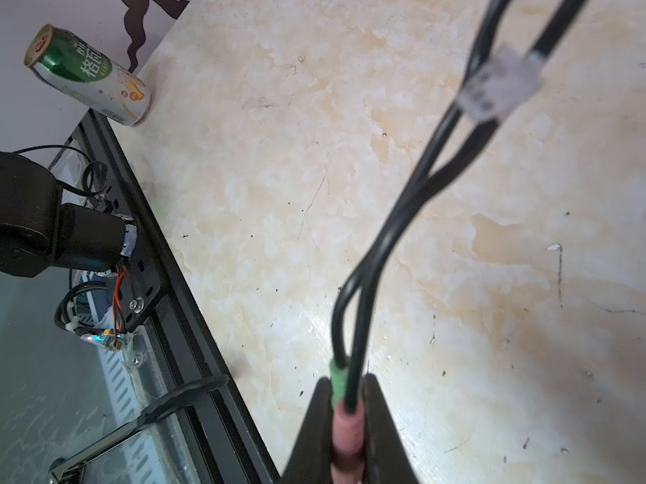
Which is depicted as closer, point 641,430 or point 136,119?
point 641,430

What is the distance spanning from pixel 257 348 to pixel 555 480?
207 mm

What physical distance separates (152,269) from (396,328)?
265 millimetres

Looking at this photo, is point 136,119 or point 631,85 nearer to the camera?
point 631,85

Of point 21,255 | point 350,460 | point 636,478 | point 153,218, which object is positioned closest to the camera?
point 350,460

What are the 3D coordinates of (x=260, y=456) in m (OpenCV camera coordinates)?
(-0.046, 0.150, 0.234)

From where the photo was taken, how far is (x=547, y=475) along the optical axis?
15.1 centimetres

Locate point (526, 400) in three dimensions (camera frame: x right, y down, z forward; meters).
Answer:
(0.115, 0.083, 0.161)

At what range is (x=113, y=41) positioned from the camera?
0.50 meters

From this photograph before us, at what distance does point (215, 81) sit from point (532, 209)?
375mm

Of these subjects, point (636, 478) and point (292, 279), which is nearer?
point (636, 478)

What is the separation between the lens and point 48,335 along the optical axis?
0.41 meters

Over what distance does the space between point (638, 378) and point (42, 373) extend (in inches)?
22.57

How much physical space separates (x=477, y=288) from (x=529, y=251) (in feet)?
0.12

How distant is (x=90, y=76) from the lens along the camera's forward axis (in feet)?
1.22

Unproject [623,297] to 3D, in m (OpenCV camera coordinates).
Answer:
(0.163, 0.028, 0.147)

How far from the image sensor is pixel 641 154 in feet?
0.50

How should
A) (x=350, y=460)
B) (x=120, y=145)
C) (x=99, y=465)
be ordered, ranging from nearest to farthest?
(x=350, y=460), (x=99, y=465), (x=120, y=145)

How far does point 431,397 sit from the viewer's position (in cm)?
18.5

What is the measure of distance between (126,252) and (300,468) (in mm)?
358

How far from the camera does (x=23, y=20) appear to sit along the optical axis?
0.43 m

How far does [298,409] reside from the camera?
22.8 centimetres

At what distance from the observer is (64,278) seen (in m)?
0.43
